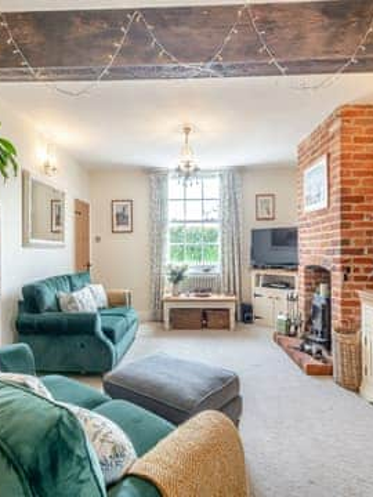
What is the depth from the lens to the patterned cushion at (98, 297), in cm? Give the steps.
Opposite edges: (94, 283), (105, 308)
Real span across the line of sight ≈ 34.5 cm
Span in the image = √((105 − 94)² + (308 − 283)²) = 27 px
Focal length ≈ 360 px
Depth = focal length × real span / span in the image = 360 × 34.5 / 27 = 460.0 cm
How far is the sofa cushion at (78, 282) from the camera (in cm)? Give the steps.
Opposite edges: (69, 280), (91, 280)
Real span across the line of sight ≈ 27.6 cm
Span in the image = 91 − 69 = 22 px
Depth = focal length × real span / span in the image = 360 × 27.6 / 22 = 451.6 cm
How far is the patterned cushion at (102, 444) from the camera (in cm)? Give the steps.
Opposite edges: (61, 402), (109, 483)
Real span across the line of sight ≈ 27.8 cm
Span in the image = √((109 − 61)² + (483 − 402)²) = 94 px
Depth = focal length × real span / span in the image = 360 × 27.8 / 94 = 106.5 cm
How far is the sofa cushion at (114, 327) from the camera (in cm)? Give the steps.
Opposite edges: (114, 315), (114, 344)
Real span across the line of sight ≈ 29.7 cm
Span in the image = 344 − 315 = 29 px
Depth = focal length × real span / span in the image = 360 × 29.7 / 29 = 368.7 cm
